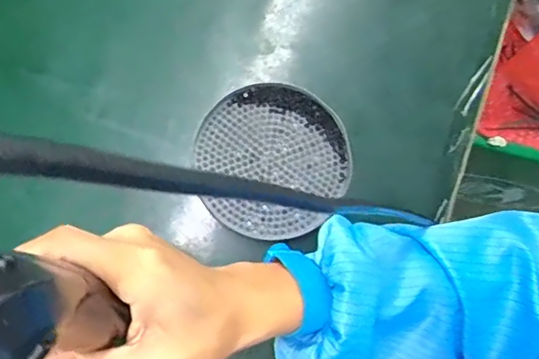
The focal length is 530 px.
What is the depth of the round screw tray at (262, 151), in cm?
39.6
